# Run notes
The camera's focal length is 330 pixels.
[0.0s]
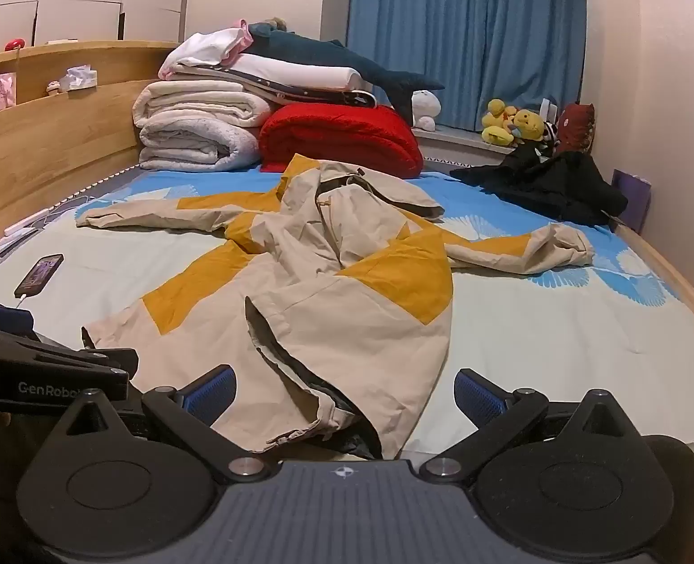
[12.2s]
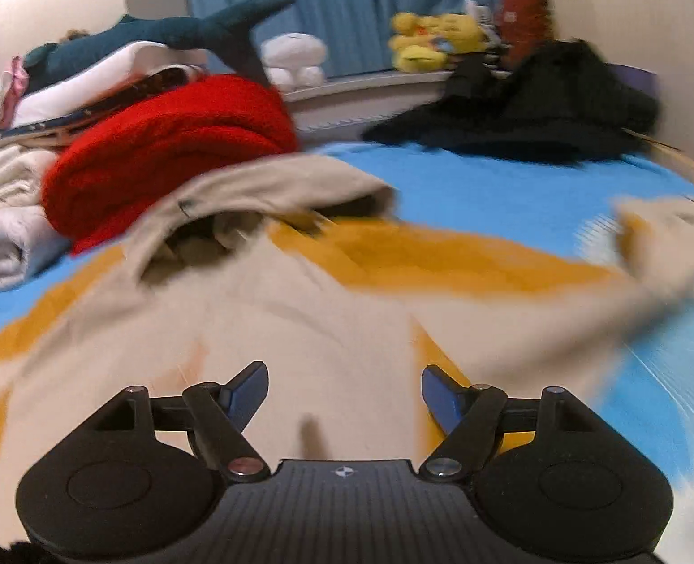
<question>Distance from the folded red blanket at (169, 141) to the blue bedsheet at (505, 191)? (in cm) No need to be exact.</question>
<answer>53</answer>
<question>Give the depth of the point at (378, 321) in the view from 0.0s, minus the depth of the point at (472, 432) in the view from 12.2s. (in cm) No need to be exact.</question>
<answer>31</answer>
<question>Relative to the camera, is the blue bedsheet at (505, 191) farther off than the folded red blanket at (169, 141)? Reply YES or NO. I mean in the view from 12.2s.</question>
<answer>NO.</answer>
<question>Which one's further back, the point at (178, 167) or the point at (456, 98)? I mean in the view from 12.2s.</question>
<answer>point at (456, 98)</answer>
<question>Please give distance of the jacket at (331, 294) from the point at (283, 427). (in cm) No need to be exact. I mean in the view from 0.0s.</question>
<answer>16</answer>
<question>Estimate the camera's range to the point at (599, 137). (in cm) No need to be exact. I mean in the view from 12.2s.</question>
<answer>44</answer>
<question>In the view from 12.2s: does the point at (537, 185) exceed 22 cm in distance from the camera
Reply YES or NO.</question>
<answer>YES.</answer>
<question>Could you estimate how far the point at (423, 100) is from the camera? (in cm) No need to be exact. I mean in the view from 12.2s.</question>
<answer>89</answer>
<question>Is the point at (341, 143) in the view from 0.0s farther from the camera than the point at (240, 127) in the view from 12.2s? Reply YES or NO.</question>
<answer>YES.</answer>
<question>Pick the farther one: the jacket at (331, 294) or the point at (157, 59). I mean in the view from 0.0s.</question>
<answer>point at (157, 59)</answer>
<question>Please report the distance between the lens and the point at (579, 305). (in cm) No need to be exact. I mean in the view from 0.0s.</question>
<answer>52</answer>
